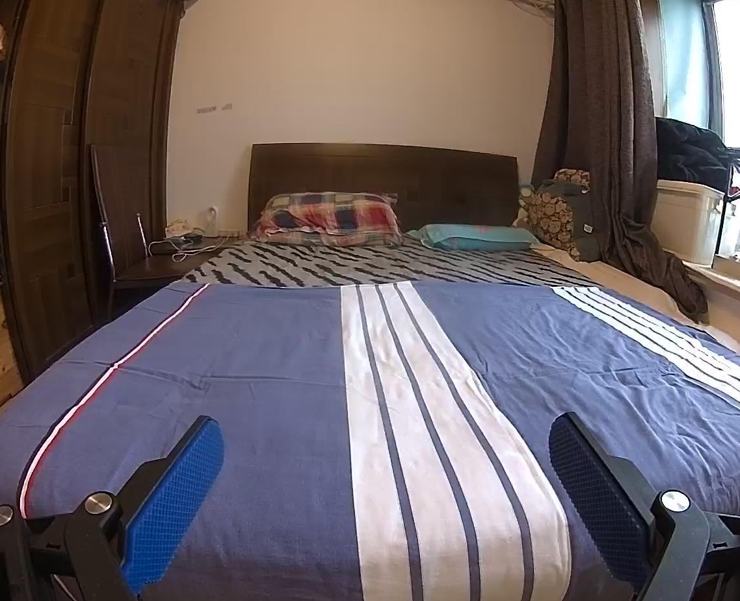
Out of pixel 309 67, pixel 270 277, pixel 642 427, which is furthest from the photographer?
pixel 309 67

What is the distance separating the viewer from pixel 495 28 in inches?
72.54

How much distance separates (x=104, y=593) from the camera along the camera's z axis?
4.1 cm

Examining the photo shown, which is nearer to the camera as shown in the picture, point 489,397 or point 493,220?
point 489,397

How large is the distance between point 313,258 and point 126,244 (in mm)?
904

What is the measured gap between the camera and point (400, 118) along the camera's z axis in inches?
78.55

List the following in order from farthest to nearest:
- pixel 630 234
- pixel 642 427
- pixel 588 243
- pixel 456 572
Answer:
pixel 588 243 → pixel 630 234 → pixel 642 427 → pixel 456 572

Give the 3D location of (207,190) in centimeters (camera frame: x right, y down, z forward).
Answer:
(-90.9, -61.1, 205.5)

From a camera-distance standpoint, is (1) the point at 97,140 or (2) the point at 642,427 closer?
(2) the point at 642,427

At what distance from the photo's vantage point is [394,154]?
6.565 ft

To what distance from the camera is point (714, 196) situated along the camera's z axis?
1.060 metres

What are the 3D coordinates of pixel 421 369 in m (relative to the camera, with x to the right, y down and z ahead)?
(0.080, 0.108, 0.621)

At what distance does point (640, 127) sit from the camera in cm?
126.2

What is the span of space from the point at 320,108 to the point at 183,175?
33.68 inches

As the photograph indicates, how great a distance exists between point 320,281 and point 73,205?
110.9 cm

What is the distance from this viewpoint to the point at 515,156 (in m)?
2.067

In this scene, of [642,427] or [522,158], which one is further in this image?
[522,158]

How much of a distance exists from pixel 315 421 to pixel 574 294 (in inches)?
37.19

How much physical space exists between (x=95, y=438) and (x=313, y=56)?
83.03 inches

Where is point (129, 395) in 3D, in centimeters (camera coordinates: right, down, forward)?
(-34.5, 13.4, 48.8)

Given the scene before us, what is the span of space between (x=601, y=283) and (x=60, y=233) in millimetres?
2044

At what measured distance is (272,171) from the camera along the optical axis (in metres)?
1.978

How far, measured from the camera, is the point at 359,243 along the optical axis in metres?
1.706
